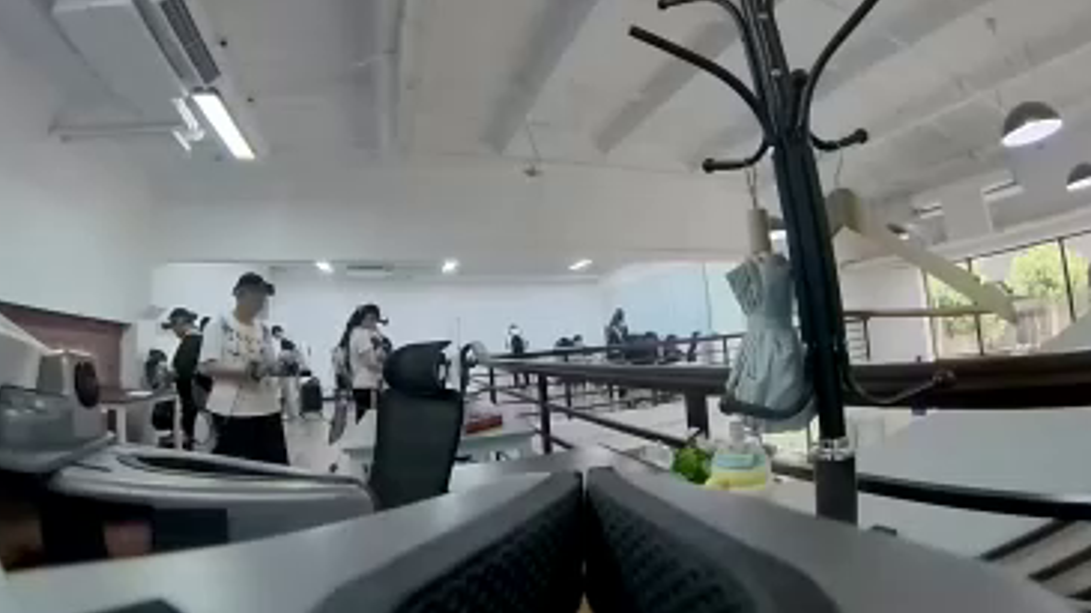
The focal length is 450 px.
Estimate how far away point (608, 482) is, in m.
0.098
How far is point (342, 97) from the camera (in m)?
3.737
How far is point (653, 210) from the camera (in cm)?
568.5
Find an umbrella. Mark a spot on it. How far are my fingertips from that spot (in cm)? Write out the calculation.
Where the fingertips would meet: at (554, 465), depth ≈ 10.7 cm
Umbrella: at (766, 339), depth ≈ 52.2 cm
Ahead = object depth - fingertip depth = 52.2 - 10.7 = 41.5 cm
Right of the fingertips ≈ 23.1 cm
Down from the fingertips ≈ 5.2 cm
Straight-line distance = sqrt(ahead^2 + right^2 + down^2) = sqrt(41.5^2 + 23.1^2 + 5.2^2) = 47.8 cm
